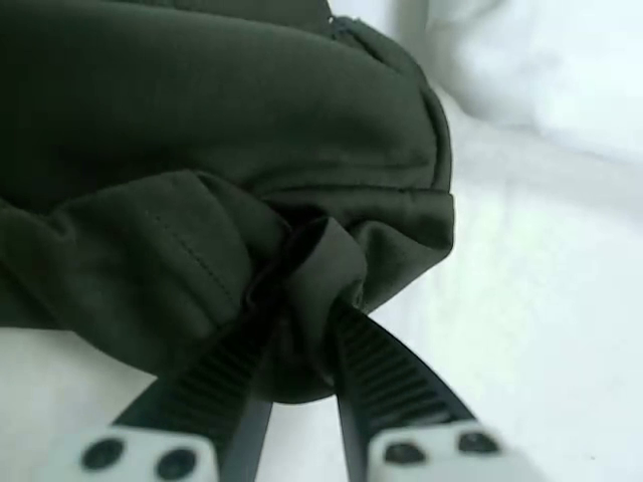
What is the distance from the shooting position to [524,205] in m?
0.134

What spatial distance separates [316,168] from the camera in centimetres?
12.0

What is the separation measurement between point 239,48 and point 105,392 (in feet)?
0.309

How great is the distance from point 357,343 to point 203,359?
0.035 metres

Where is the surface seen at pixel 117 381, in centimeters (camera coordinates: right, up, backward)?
(-5.7, -3.7, -12.0)

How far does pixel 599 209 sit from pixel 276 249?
9.7 centimetres

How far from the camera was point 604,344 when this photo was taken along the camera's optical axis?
0.457 feet

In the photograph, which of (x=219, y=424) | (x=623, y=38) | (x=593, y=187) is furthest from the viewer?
(x=593, y=187)

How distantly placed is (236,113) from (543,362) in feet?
0.370

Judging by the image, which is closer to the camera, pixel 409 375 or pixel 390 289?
pixel 409 375

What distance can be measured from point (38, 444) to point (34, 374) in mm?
19

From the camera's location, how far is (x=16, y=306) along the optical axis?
114 mm

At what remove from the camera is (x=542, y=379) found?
0.449 feet

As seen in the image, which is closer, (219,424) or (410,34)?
(219,424)

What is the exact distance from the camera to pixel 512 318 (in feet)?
0.442

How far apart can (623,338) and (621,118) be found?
0.070m

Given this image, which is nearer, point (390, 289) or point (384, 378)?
point (384, 378)

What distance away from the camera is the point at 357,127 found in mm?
116

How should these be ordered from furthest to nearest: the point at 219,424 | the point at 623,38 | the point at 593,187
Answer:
the point at 593,187, the point at 623,38, the point at 219,424

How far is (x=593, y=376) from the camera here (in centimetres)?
13.9

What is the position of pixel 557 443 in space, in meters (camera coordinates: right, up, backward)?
(0.069, -0.062, -0.138)

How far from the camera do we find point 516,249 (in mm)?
134

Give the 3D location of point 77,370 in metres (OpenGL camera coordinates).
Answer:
(-0.067, -0.034, -0.119)
